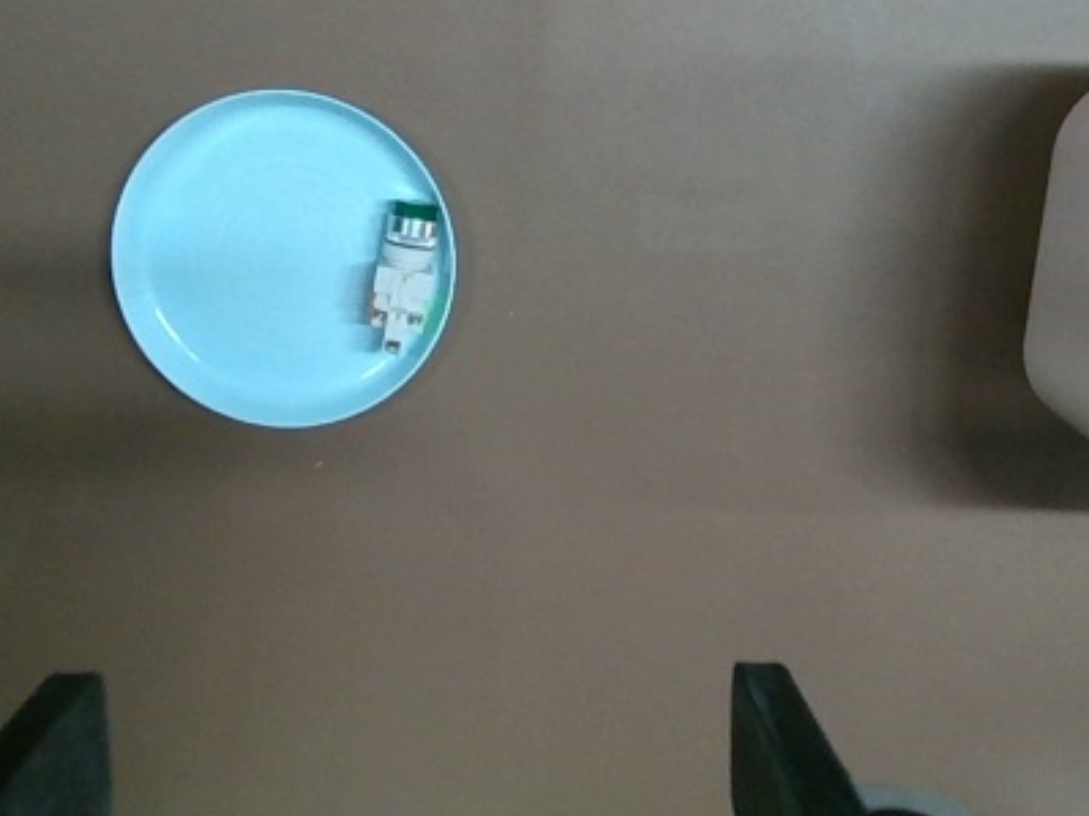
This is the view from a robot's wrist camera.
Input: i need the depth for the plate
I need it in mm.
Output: Around 585 millimeters.
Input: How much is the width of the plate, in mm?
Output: Approximately 188 millimeters.
